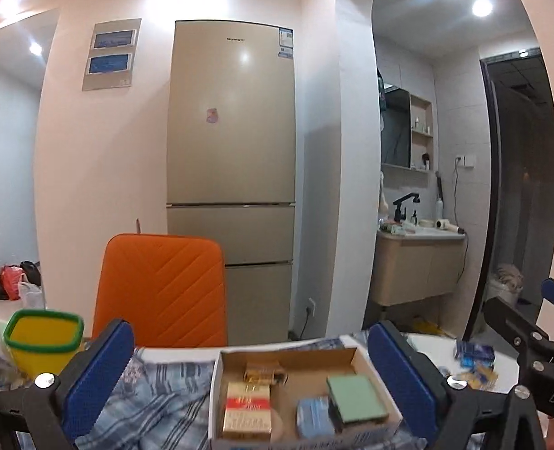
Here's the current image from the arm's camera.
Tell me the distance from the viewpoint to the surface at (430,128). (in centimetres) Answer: 190.6 centimetres
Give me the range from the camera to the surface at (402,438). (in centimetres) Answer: 25.7 centimetres
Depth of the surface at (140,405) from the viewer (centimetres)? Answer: 29.4 centimetres
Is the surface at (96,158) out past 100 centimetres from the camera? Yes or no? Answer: Yes
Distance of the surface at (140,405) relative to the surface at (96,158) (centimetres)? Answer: 147.3 centimetres
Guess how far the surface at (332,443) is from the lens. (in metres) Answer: 0.252 metres
